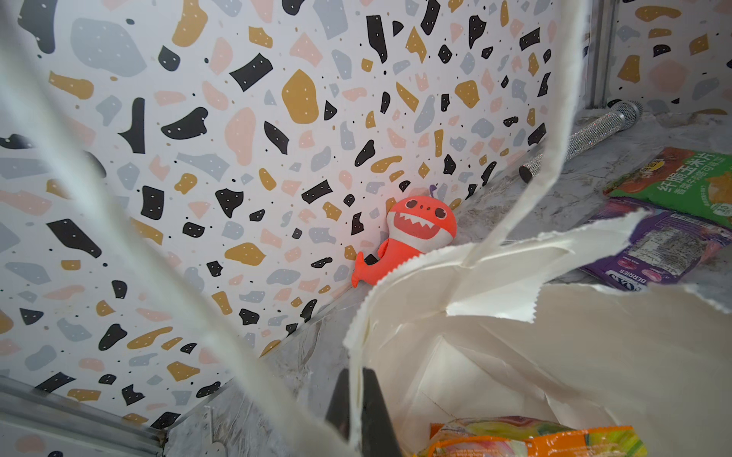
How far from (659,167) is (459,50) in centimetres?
35.6

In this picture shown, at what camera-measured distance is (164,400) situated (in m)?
0.493

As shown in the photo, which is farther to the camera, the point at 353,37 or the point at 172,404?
the point at 172,404

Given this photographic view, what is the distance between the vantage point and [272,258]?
0.470 meters

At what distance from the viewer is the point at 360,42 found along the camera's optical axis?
38.8cm

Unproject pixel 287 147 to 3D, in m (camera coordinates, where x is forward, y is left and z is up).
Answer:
(0.405, 0.118, 0.138)

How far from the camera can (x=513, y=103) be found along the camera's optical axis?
54.8 centimetres

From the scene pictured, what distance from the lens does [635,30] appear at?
1.684 ft

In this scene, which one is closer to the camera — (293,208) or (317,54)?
(317,54)

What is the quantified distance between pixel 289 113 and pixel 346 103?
0.094 meters

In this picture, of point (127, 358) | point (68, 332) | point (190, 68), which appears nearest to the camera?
point (190, 68)

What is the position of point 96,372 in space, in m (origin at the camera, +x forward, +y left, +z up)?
(0.417, 0.436, -0.201)

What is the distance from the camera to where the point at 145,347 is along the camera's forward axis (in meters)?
0.436

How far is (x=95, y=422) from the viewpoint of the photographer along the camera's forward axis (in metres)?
0.433

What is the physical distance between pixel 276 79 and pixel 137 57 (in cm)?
15.7

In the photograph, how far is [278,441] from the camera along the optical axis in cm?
39.0

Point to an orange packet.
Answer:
(535, 439)

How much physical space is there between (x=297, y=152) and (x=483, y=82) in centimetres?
38.7
